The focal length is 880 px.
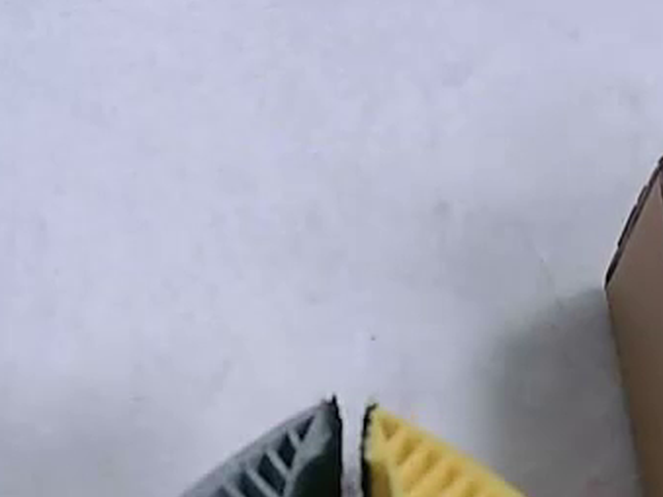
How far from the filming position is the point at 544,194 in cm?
22.6

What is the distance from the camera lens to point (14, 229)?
0.737 ft

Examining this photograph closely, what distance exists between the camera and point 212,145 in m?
0.237

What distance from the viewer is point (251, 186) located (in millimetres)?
229

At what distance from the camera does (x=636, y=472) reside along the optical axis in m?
0.186

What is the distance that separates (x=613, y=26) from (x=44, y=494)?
19.5 centimetres

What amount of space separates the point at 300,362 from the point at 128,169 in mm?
71

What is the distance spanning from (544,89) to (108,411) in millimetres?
142

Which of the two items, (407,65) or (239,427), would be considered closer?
(239,427)

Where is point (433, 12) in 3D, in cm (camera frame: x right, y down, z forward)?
(3.0, -6.9, 26.0)

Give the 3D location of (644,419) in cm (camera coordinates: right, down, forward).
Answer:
(6.6, 3.6, 18.1)

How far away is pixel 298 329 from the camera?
0.207 m

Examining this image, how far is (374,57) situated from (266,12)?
0.115 feet

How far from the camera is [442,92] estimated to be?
24.5 cm

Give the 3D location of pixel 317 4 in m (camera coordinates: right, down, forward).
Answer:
(-0.004, -0.071, 0.263)

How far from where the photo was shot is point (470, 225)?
0.726 feet

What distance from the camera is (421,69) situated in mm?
249
